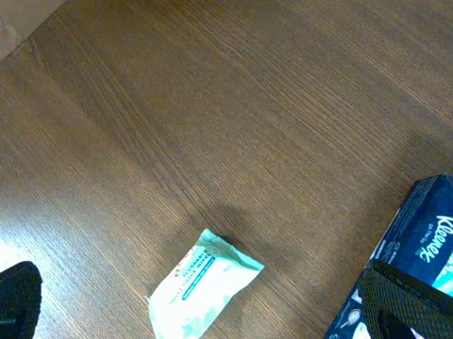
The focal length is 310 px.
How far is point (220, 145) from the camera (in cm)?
36.0
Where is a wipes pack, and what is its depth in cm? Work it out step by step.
Location: (212, 273)
Endpoints: (172, 270), (221, 310)
Apparent size = sqrt((221 - 172)^2 + (310 - 270)^2) = 63 px
Actual size ≈ 6.1 cm
Depth = focal length * actual size / apparent size = 310 * 6.1 / 63 = 30.0 cm
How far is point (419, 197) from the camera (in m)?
0.30
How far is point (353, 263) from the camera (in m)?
0.32
